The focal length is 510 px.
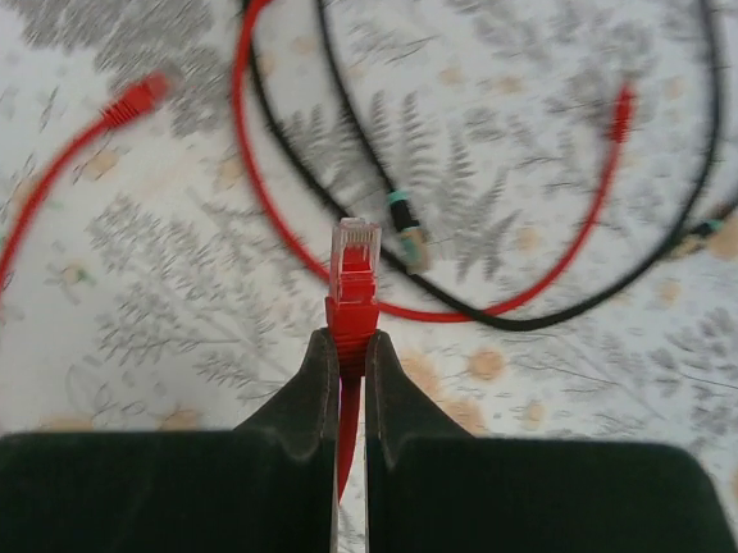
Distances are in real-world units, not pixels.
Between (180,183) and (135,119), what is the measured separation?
38 mm

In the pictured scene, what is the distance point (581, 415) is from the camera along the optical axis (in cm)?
31.9

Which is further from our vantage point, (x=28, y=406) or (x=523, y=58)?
(x=523, y=58)

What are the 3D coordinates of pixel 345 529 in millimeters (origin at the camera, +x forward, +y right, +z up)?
(272, -13, -138)

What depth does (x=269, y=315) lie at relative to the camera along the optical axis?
264 mm

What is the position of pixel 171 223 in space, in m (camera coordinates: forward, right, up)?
(0.251, -0.100, 0.027)

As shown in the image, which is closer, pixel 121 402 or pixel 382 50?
pixel 121 402

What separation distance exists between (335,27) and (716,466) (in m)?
0.385

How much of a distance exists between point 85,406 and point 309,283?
0.407 feet

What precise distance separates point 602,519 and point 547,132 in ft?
1.057

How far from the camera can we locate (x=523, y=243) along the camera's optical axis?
31.1 centimetres

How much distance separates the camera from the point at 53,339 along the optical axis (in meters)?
0.234

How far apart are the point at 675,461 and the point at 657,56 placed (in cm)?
39.7

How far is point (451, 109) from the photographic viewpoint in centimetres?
30.0

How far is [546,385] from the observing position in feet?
1.025

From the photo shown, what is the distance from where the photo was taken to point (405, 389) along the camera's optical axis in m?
0.098

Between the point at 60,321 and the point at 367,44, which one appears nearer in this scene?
the point at 60,321

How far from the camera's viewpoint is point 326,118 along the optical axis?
277mm

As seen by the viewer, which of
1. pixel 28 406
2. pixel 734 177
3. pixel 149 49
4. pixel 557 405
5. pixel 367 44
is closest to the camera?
pixel 28 406

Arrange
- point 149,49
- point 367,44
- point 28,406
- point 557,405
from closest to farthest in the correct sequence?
point 28,406 < point 149,49 < point 367,44 < point 557,405

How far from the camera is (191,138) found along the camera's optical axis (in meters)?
0.256

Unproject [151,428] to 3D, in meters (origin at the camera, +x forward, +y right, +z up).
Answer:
(0.246, -0.108, -0.075)

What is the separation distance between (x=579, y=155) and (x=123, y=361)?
295 millimetres
